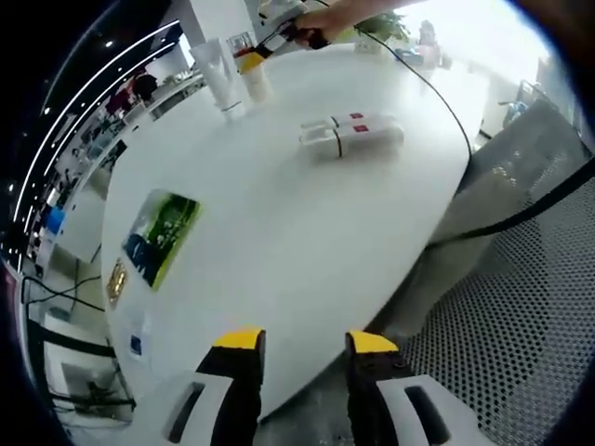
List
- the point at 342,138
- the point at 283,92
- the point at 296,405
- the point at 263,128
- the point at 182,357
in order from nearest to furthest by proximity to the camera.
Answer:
the point at 296,405
the point at 182,357
the point at 342,138
the point at 263,128
the point at 283,92

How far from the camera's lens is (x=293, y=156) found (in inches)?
8.66

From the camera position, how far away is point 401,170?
185mm

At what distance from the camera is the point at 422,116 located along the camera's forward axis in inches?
9.26

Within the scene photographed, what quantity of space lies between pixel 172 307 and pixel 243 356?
135 mm

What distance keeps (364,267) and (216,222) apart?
0.508 ft

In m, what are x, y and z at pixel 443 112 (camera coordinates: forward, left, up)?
(0.241, -0.257, 0.243)

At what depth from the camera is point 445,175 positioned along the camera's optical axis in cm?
17.4

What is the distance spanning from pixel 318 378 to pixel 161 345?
0.161 m

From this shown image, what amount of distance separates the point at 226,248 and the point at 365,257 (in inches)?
4.96

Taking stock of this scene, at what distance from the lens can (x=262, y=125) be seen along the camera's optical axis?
0.275 meters

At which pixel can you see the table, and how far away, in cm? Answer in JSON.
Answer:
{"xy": [297, 232], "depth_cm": 17.1}

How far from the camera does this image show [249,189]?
20.7cm

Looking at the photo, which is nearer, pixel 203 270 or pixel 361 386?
pixel 361 386

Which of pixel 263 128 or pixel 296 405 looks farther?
pixel 263 128

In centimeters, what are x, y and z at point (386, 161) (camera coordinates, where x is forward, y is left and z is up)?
(19.4, -8.9, 9.1)

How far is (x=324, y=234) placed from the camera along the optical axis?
6.51 inches

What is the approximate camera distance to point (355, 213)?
170 mm

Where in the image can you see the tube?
[219,74]
